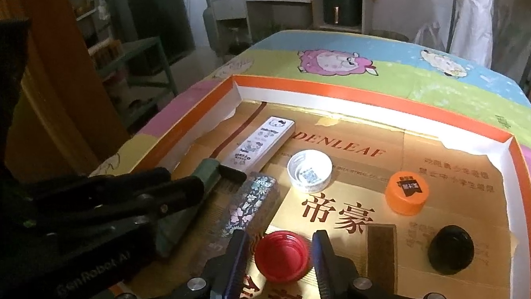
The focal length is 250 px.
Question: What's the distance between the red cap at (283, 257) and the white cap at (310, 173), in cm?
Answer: 6.0 cm

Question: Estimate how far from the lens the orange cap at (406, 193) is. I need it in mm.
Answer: 142 mm

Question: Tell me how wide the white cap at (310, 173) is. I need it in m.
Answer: 0.031 m

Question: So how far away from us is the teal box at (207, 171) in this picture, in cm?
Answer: 17.5 cm

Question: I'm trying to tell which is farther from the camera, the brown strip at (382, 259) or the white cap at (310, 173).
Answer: the white cap

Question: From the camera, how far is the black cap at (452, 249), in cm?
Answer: 11.4 cm

